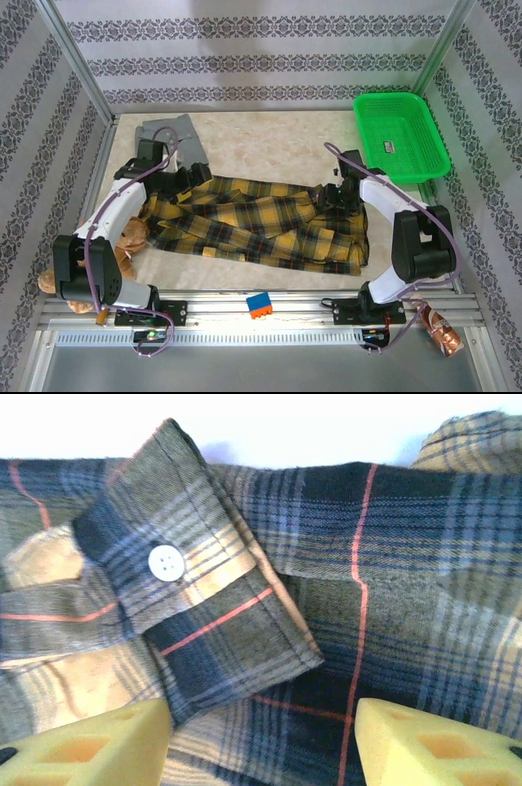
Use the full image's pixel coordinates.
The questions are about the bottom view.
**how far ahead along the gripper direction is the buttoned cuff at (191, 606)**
30 millimeters.

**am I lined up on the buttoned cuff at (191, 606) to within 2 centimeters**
Nope.

